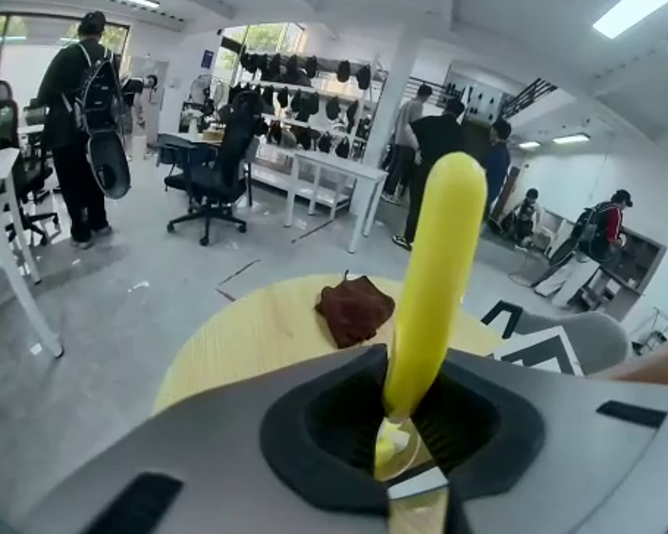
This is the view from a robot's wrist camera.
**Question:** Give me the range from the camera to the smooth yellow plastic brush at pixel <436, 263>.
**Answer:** 6.0 centimeters

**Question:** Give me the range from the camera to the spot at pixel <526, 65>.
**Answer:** 132.6 centimeters

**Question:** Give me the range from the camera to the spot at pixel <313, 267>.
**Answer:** 183.0 centimeters

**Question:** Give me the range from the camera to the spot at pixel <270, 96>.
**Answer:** 246.2 centimeters

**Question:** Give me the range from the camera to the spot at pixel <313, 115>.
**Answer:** 233.0 centimeters

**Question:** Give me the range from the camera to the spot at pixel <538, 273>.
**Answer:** 236.2 centimeters

